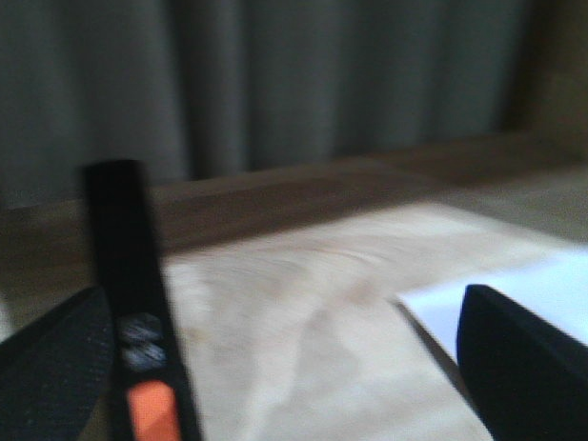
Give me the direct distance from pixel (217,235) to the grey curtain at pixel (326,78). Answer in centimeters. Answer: 19.7 centimeters
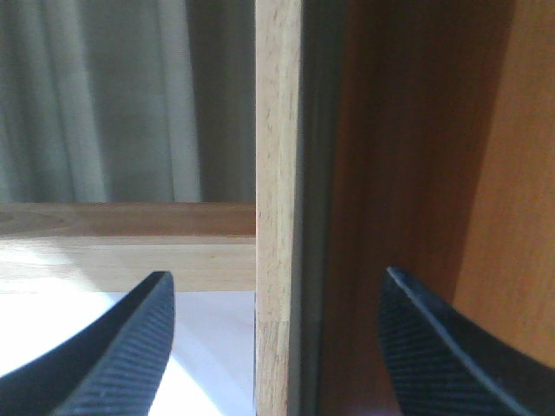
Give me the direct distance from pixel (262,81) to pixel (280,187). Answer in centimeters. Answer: 3.7 centimeters
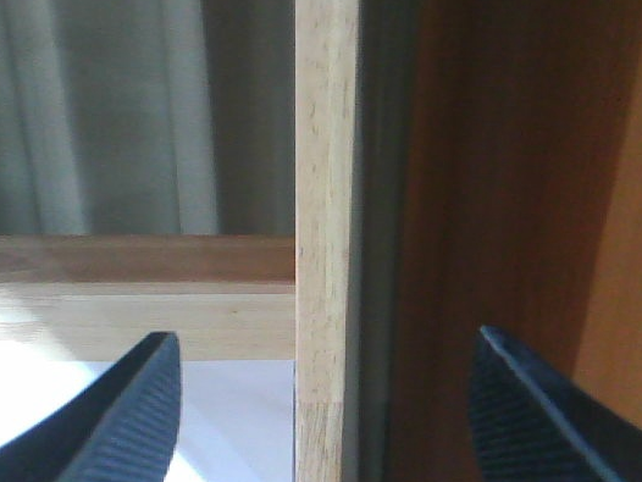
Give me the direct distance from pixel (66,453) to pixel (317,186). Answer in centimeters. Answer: 9.0 centimeters
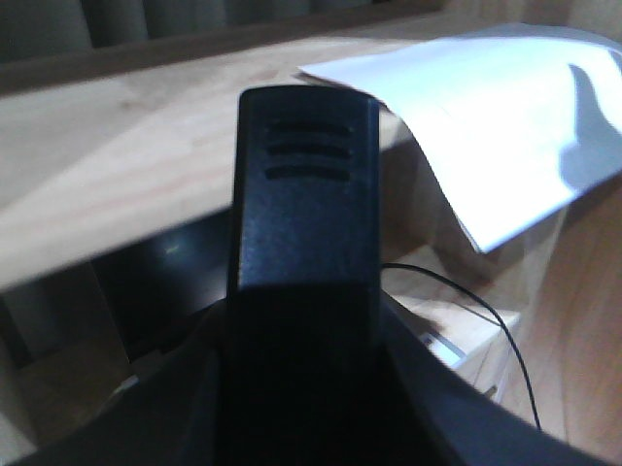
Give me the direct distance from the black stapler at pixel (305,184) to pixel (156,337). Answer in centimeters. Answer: 51.4 centimeters
